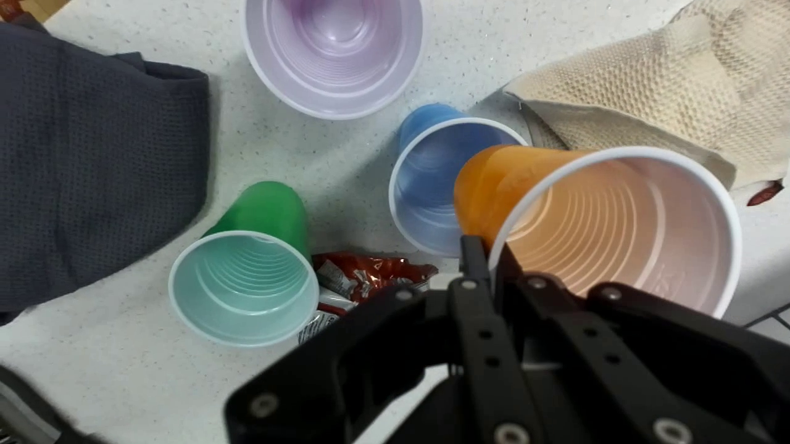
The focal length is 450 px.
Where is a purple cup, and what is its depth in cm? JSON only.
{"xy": [333, 48], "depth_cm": 33.4}
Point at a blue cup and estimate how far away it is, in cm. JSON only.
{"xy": [453, 137], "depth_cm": 35.0}
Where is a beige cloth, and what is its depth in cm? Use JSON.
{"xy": [681, 90], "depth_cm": 32.4}
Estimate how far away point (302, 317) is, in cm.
30.9
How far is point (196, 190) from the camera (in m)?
0.344
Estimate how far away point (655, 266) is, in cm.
18.5
